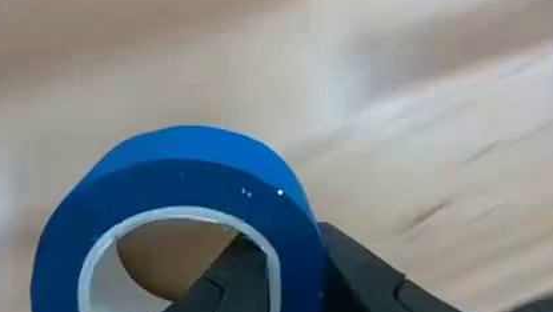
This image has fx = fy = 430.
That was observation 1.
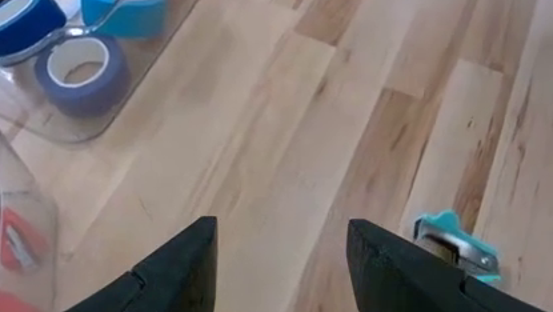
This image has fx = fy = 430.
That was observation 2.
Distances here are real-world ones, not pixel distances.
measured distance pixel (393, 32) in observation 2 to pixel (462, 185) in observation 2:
14 centimeters
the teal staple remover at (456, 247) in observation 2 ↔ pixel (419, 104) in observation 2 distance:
11 centimeters
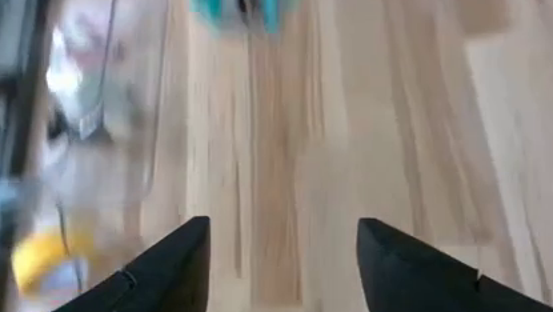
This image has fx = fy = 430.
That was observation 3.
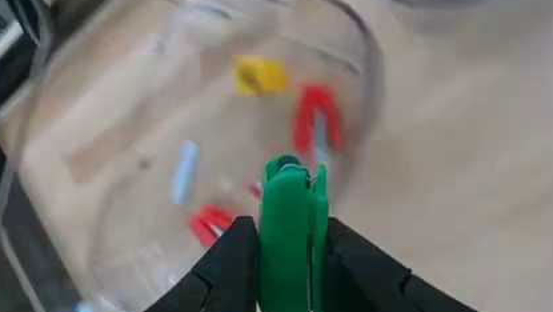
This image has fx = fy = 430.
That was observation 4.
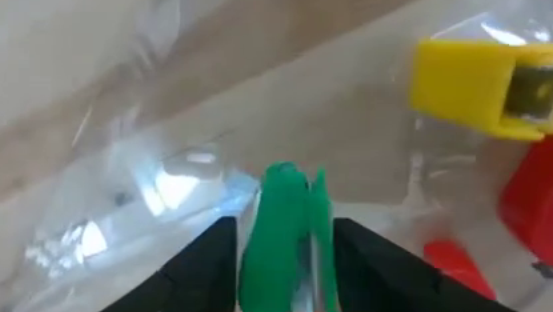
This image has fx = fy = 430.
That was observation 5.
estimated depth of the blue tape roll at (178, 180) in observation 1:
8 centimeters
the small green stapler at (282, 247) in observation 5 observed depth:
10 centimeters
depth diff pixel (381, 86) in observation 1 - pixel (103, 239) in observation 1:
5 centimeters
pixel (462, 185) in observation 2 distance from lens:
30 centimeters
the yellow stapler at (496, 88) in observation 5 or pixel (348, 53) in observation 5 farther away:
pixel (348, 53) in observation 5
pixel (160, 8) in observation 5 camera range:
13 centimeters
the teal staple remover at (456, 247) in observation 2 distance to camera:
26 centimeters
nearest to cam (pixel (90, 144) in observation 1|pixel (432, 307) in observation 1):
pixel (432, 307) in observation 1
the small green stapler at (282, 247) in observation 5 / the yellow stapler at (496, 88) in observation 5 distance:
5 centimeters
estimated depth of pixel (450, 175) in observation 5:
13 centimeters
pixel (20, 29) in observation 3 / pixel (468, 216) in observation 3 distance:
48 centimeters
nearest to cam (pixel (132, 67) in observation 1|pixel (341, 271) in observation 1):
pixel (341, 271) in observation 1
